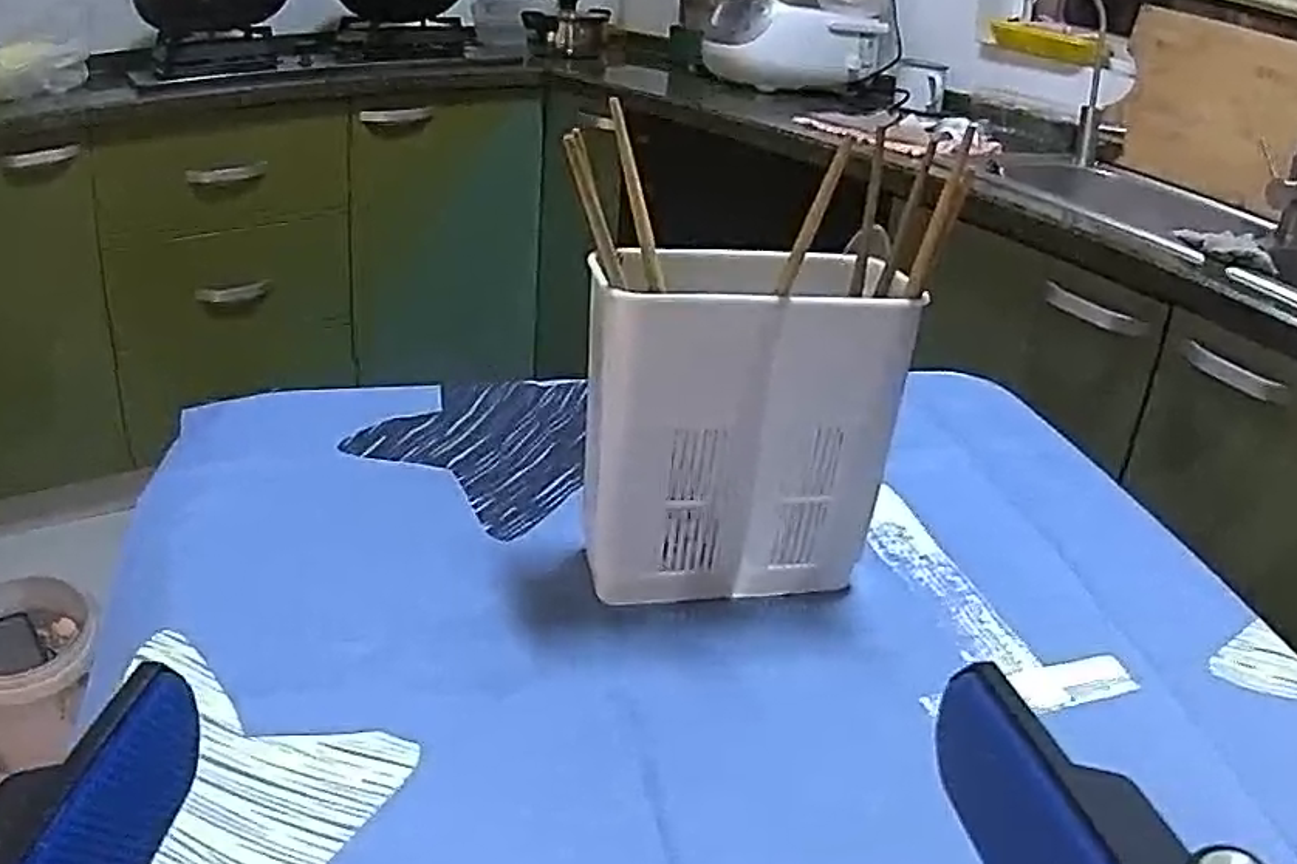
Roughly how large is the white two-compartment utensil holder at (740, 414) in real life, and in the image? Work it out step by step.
Physical span ≈ 16.4 cm
Opposite edges: (748, 596), (758, 252)
Span in the image = √((758 − 748)² + (596 − 252)²) = 344 px
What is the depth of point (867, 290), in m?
0.44
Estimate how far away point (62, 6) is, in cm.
159.8
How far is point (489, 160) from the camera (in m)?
1.80
